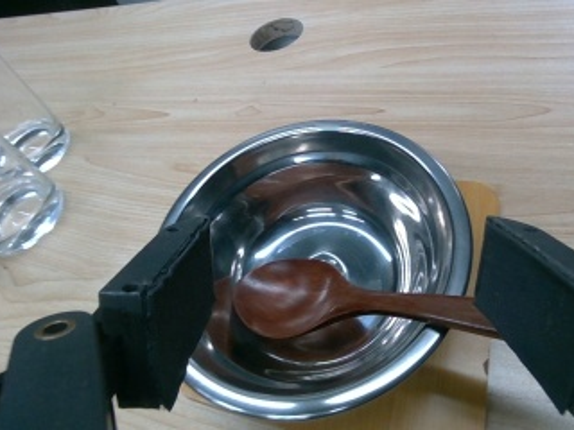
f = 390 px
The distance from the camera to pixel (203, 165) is 27.8 cm.
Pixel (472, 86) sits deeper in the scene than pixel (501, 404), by 9.9 cm.
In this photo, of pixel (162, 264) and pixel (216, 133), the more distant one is pixel (216, 133).
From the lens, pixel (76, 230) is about 27.8 cm away.
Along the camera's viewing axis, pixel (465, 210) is 14.5 cm out.
